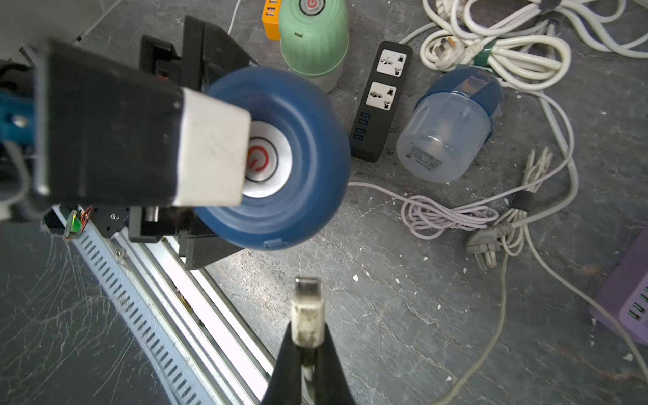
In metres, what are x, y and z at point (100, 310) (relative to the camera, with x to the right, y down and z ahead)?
(-0.317, 0.150, 0.339)

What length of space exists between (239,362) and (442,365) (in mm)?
267

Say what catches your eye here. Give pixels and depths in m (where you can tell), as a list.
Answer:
- dark blue dome-shaped plastic grinder (308,115): 0.095 m
- tabletop (385,297): 0.306 m
- white cable plug (307,309)

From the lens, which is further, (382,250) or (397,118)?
(397,118)

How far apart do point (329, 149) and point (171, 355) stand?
375mm

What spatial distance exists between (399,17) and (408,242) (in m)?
0.33

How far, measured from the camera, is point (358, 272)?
1.031ft

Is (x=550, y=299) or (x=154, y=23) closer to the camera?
(x=550, y=299)

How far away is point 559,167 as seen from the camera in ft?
0.94

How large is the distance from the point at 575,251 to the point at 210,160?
1.439ft

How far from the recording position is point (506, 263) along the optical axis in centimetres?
29.8

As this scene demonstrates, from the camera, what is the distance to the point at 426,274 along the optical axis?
1.003 ft

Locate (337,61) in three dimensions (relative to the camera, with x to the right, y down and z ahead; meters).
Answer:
(0.033, -0.169, 0.290)

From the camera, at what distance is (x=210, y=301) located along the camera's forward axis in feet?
1.08

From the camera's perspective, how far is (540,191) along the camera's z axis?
30.7 centimetres

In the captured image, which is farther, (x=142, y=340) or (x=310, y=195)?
(x=142, y=340)

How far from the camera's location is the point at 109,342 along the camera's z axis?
0.33 meters

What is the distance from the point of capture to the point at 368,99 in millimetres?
317
